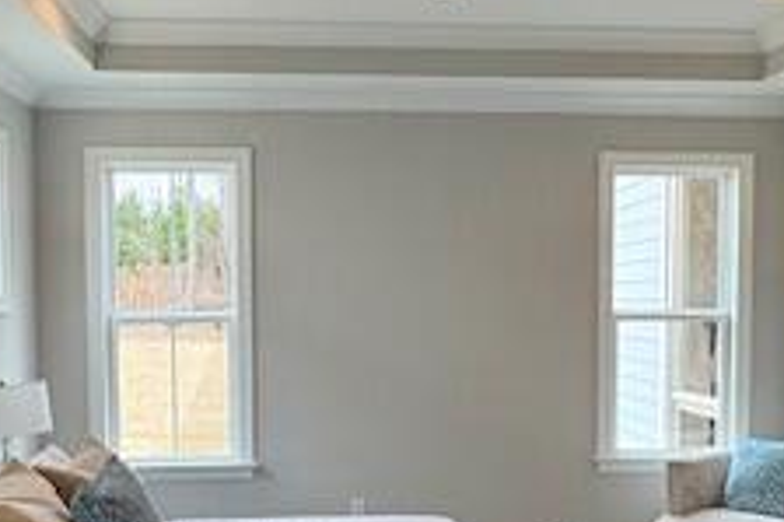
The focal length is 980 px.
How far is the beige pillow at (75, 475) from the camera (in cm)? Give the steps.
Opposite edges: (57, 495), (107, 447)
Real size ≈ 20.4 cm
Size in pixels = √((107 − 57)² + (495 − 447)²) = 69 px
Depth = focal length × real size / size in pixels = 980 × 20.4 / 69 = 289.7 cm
